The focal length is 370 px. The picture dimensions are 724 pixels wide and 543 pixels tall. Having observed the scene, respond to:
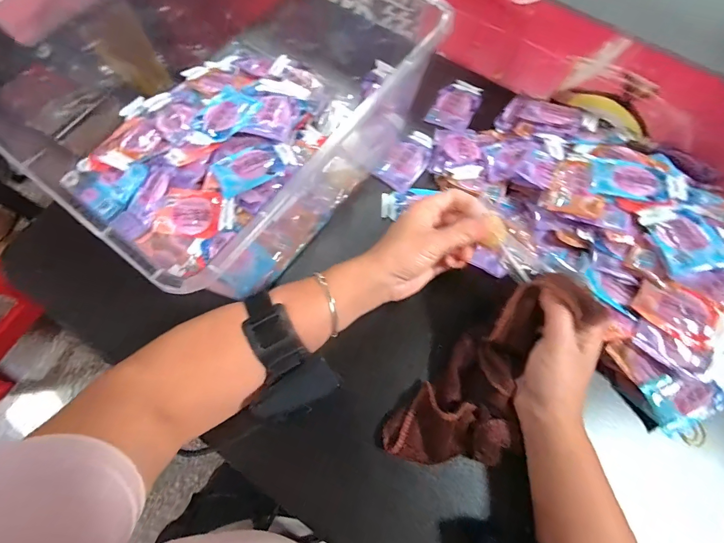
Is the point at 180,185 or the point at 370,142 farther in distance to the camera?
the point at 370,142

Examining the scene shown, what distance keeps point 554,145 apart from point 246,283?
0.344 m

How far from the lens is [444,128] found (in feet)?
1.372

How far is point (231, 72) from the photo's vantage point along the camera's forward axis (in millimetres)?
438

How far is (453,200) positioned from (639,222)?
0.172 meters

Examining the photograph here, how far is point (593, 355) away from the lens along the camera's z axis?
27.6cm

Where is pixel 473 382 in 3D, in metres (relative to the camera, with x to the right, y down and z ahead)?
(0.097, 0.096, 0.316)

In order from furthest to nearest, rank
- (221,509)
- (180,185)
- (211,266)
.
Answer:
(221,509) > (180,185) > (211,266)

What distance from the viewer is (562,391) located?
26.9 centimetres

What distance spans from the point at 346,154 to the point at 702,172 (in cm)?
37.2

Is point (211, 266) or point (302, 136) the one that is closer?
point (211, 266)

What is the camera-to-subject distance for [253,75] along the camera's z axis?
16.95 inches

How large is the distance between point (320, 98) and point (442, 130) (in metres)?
0.142

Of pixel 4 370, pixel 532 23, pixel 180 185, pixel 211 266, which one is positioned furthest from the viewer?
pixel 4 370

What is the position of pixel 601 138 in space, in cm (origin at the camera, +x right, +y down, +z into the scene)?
(25.6, -14.2, 39.0)

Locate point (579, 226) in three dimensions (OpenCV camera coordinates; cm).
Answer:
(20.6, -4.3, 34.6)

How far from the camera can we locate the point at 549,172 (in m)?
0.364

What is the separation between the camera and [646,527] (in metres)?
0.438

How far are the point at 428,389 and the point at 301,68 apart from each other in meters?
0.373

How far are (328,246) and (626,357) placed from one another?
0.954ft

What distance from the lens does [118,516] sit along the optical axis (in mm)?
195

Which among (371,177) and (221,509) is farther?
(221,509)

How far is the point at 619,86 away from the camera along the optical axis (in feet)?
1.230
